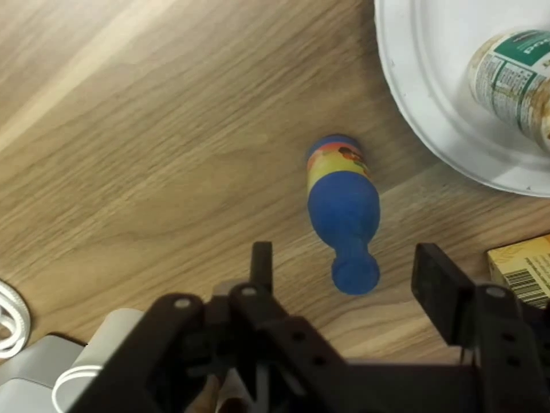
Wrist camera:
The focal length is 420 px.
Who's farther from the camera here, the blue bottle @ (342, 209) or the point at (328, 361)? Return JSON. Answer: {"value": "blue bottle @ (342, 209)"}
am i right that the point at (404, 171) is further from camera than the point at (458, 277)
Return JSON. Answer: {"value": true}
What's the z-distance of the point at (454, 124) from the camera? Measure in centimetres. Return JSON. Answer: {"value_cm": 21.4}
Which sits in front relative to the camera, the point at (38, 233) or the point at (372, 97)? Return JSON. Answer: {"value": "point at (372, 97)"}
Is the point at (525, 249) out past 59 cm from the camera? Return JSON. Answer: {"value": false}
